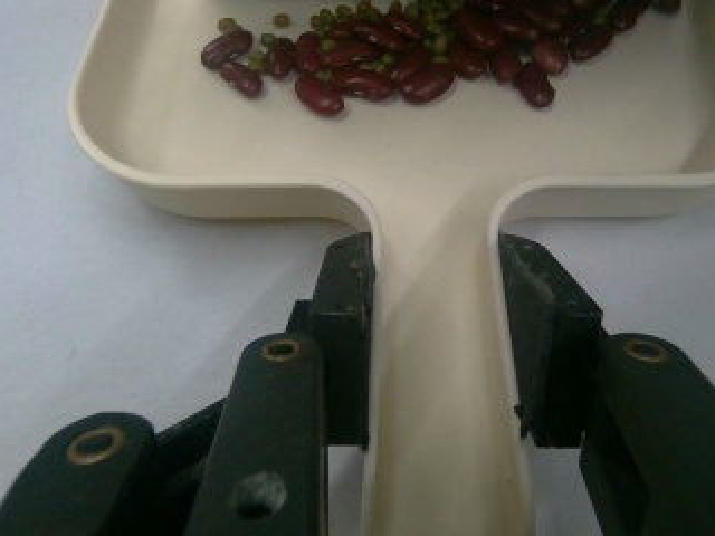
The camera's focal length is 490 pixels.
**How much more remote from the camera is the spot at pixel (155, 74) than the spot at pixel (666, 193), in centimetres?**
4.8 cm.

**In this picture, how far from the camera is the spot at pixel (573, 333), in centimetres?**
6.9 cm.

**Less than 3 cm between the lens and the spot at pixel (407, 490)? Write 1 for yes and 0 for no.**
0

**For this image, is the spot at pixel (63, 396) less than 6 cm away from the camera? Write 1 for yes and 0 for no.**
0

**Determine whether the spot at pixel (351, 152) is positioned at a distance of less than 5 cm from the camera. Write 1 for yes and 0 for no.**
0

